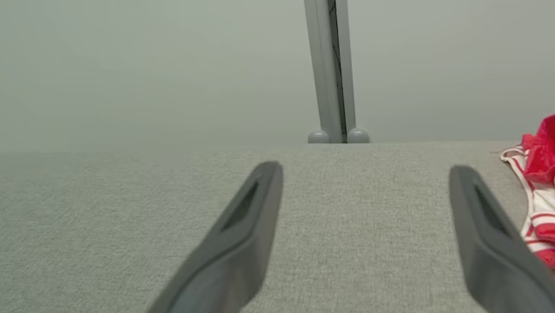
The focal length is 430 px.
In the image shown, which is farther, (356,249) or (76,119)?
(76,119)

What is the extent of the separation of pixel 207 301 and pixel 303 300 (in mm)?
196

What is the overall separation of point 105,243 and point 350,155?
0.731 feet

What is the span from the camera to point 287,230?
1.043ft

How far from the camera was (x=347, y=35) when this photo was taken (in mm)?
666

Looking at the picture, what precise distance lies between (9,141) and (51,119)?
0.414 ft

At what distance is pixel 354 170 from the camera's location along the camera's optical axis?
0.388 meters

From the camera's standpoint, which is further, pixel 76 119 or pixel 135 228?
pixel 76 119

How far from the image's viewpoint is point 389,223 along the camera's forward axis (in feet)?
1.000

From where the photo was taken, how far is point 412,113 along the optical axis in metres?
0.695

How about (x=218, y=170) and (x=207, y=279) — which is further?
(x=218, y=170)

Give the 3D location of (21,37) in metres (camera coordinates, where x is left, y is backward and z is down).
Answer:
(0.439, -0.839, -0.208)

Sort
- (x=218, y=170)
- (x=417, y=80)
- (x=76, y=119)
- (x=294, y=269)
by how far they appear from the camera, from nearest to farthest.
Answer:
1. (x=294, y=269)
2. (x=218, y=170)
3. (x=417, y=80)
4. (x=76, y=119)

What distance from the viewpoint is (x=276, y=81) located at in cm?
73.5

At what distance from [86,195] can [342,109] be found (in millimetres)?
441

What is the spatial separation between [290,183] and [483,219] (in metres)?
0.301

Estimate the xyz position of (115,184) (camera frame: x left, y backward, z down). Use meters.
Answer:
(0.147, -0.435, 0.026)

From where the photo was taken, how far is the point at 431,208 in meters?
0.314

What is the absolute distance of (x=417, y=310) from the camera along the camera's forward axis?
0.767 feet

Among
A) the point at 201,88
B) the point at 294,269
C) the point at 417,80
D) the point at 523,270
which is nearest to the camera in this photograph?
the point at 523,270

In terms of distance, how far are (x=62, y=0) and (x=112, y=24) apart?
3.46 inches

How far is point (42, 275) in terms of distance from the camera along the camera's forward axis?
32.6 cm

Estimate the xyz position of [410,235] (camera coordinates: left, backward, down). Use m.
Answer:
(-0.093, -0.290, 0.056)
